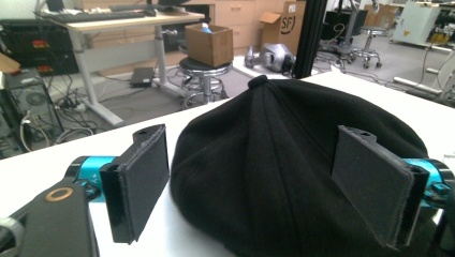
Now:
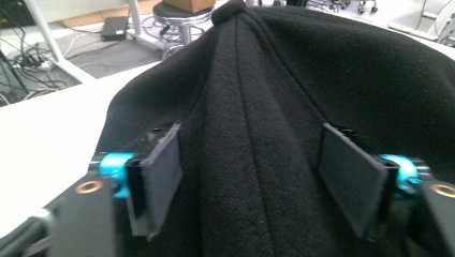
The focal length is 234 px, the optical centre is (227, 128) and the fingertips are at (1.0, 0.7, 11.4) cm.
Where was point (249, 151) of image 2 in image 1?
[275, 159]
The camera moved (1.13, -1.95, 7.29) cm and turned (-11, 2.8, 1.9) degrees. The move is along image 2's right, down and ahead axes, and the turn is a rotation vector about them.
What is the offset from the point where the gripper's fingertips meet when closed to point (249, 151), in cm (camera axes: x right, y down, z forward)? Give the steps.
In image 1: (275, 159)
Lens distortion: small
With the camera's turn undone = (275, 159) rotated by (11, -2.8, -1.9) degrees = (263, 112)
Disparity in y = 112 − 151 = -39 px
Pixels from centre = 112 − 128 = -16 px
Depth = (focal length × move down − pixels from centre × move ahead) ÷ disparity = (234 × (-1.95) − (-16) × 7.29) ÷ (-39) = (-456.3 − (-116.64)) ÷ (-39) = -339.66 ÷ (-39) = 8.7 cm
Right of the camera = (x − centre x) × depth ÷ focal length = (249 − 227) × 8.7 ÷ 234 = 0.8 cm
Down from the camera = (y − centre y) × depth ÷ focal length = (151 − 128) × 8.7 ÷ 234 = 0.9 cm
Offset = (right, down, depth) − fingertips = (0.8, 0.9, 8.7) − (1.0, 0.7, 11.4) = (-0.2, 0.2, -2.7) cm
Would the fingertips close on that exact spot? maybe
